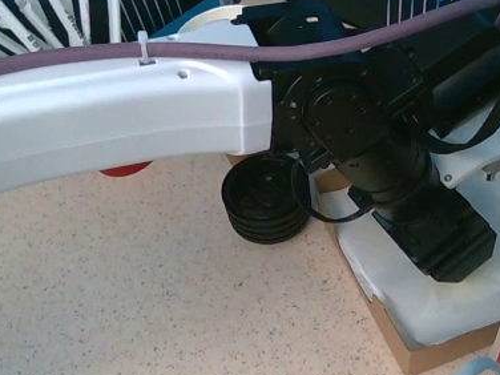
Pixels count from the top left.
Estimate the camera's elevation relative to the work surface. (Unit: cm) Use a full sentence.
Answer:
The camera is 44.9 centimetres above the work surface.
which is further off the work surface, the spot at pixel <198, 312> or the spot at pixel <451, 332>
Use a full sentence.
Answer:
Of the spot at pixel <198, 312> and the spot at pixel <451, 332>, the spot at pixel <451, 332> is higher.
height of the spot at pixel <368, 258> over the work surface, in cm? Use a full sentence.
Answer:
The spot at pixel <368, 258> is 3.0 centimetres above the work surface.
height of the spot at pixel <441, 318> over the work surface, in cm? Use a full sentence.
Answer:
The spot at pixel <441, 318> is 3.9 centimetres above the work surface.
